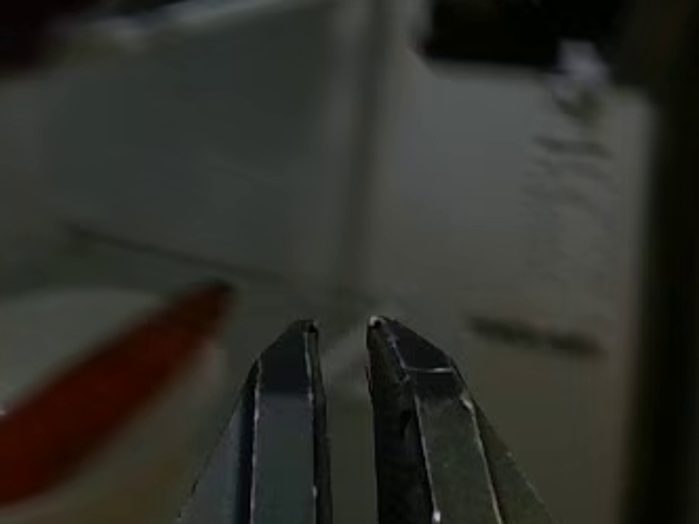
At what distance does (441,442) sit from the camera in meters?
0.082

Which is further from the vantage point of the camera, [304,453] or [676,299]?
[676,299]

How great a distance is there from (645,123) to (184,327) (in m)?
0.208

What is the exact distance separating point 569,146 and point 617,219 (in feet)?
0.127

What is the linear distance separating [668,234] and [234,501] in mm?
335

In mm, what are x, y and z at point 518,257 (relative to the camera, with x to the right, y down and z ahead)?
(80, -2, 410)

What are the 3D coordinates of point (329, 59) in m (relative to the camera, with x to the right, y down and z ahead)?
(-0.010, -0.100, 0.421)

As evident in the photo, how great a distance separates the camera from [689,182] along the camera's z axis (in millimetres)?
364

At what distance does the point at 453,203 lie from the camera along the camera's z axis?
0.415 metres

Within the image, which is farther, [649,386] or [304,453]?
[649,386]

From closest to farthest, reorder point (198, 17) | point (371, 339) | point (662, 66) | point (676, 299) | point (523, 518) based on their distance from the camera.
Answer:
point (523, 518) < point (371, 339) < point (662, 66) < point (198, 17) < point (676, 299)

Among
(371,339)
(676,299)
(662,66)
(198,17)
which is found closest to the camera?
(371,339)

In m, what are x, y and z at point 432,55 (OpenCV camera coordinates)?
(0.017, -0.042, 0.175)

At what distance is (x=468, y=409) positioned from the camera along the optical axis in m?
0.087

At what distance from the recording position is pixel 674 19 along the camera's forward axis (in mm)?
155

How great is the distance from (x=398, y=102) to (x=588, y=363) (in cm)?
15.4

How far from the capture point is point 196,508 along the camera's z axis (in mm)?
77

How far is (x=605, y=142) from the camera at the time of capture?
0.372 meters

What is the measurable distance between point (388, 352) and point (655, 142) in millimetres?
300

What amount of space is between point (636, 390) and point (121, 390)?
0.241m

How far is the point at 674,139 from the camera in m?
0.360

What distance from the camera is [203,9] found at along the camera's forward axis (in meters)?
0.294

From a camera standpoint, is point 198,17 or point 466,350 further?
point 466,350
